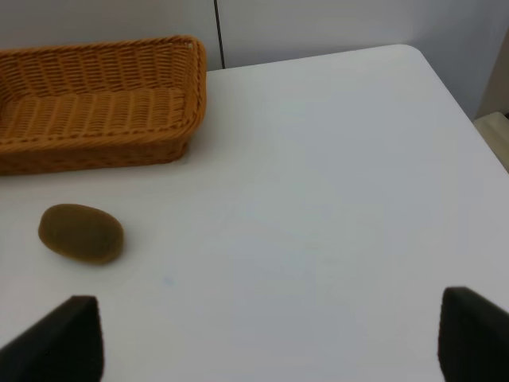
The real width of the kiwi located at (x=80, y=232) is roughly 1.9 in.
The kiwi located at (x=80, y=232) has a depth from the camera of 16.9 in.
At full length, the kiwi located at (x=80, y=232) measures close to 3.0 in.
